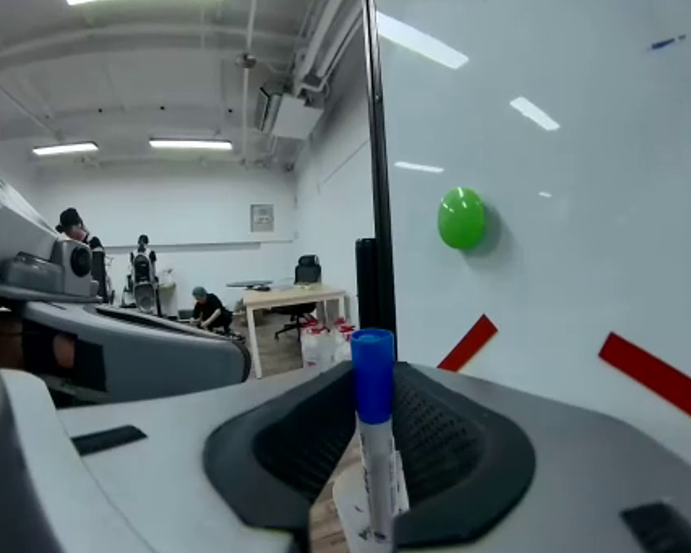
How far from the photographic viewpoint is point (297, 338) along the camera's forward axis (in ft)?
11.16

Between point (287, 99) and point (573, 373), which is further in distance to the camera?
point (287, 99)

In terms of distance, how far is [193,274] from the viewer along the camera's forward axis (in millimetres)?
4204

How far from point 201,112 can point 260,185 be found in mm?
1613

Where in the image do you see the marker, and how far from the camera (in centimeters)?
[373,445], 11.3 centimeters

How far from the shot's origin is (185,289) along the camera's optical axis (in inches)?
165.99

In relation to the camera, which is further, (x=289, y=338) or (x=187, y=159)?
(x=187, y=159)

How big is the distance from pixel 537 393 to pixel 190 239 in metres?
4.89

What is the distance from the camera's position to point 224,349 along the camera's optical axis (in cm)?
11.0

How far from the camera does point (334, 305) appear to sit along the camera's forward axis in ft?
9.26

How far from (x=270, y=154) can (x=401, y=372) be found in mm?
4639

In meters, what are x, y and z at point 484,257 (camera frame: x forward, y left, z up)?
(0.101, -0.063, 0.008)

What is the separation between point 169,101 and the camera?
8.516 feet

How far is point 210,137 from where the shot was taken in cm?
323.8

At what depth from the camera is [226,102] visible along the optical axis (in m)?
2.83

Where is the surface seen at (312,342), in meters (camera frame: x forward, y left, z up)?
(2.128, 0.291, -0.577)

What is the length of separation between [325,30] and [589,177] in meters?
2.08

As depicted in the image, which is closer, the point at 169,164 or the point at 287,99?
the point at 287,99
